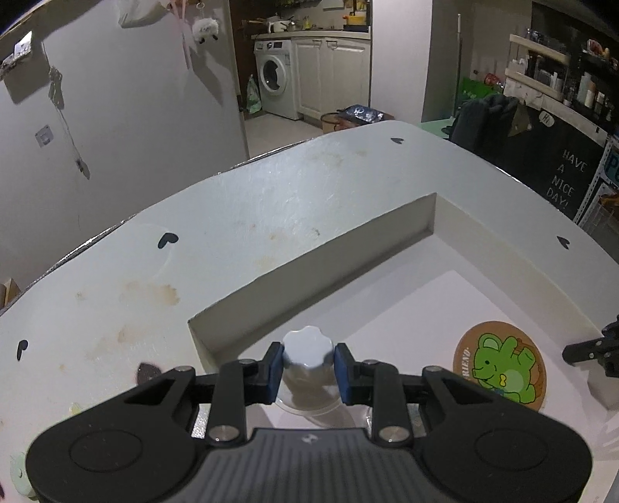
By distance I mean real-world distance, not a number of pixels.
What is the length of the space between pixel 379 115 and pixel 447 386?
1.80m

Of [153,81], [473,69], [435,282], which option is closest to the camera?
[435,282]

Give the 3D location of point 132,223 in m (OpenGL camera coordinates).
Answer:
(-0.249, 0.082, -0.346)

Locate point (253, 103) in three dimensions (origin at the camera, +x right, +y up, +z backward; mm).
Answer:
(-602, 1941, -2653)

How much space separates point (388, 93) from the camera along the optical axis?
147.4 centimetres

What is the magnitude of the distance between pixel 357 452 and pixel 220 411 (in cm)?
3.8

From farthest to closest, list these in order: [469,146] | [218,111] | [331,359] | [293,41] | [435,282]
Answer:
[293,41]
[218,111]
[469,146]
[435,282]
[331,359]

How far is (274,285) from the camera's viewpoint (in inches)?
8.70

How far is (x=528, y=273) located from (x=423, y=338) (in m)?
0.13

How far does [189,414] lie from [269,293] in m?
0.15

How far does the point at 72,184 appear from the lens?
2.184 ft

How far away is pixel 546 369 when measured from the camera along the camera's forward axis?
192 mm

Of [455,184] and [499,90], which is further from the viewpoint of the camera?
[499,90]

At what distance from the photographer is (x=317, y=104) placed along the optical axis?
6.837 feet

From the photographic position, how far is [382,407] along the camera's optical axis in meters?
0.07

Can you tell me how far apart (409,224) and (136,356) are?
0.29m

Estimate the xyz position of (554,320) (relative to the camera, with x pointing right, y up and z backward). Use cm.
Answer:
(23.8, -3.7, -20.3)

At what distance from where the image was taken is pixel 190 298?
265mm

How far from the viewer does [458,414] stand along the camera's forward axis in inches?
2.47

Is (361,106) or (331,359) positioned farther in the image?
(361,106)

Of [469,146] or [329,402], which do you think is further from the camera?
[469,146]

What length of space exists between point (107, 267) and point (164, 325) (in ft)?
0.46

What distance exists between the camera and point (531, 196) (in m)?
0.37
